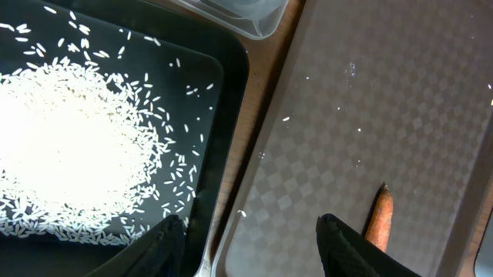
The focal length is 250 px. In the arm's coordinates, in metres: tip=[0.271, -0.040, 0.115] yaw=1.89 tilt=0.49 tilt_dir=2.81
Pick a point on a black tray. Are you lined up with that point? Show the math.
Black tray: pixel (38, 255)
Where the gripper would land: (203, 168)
Error right in the picture ≈ -0.117 m
Error up in the picture ≈ -0.056 m
Picture right, in the arm's axes = (cos(yaw), sin(yaw)) = (cos(1.89), sin(1.89)) = (-0.314, 0.949)
Picture up, in the arm's axes = (-sin(yaw), cos(yaw)) = (-0.949, -0.314)
Move = error right × picture right + error up × picture up = -0.117 × (-0.314, 0.949) + (-0.056) × (-0.949, -0.314) = (0.090, -0.093) m
Target = tip + move = (0.271, -0.040) + (0.090, -0.093) = (0.361, -0.133) m
Distance to move = √(0.090² + (-0.093)²) = 0.129 m
Lined up (within 0.02 m)? 0.129 ≥ 0.02, so no
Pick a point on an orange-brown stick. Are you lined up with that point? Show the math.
Orange-brown stick: pixel (377, 235)
Where the gripper would land: (203, 168)
Error right in the picture ≈ 0.173 m
Error up in the picture ≈ -0.074 m
Picture right, in the arm's axes = (cos(yaw), sin(yaw)) = (cos(1.89), sin(1.89)) = (-0.314, 0.949)
Picture up, in the arm's axes = (-sin(yaw), cos(yaw)) = (-0.949, -0.314)
Move = error right × picture right + error up × picture up = 0.173 × (-0.314, 0.949) + (-0.074) × (-0.949, -0.314) = (0.016, 0.187) m
Target = tip + move = (0.271, -0.040) + (0.016, 0.187) = (0.287, 0.147) m
Distance to move = √(0.016² + 0.187²) = 0.188 m
Lined up (within 0.02 m)? 0.188 ≥ 0.02, so no
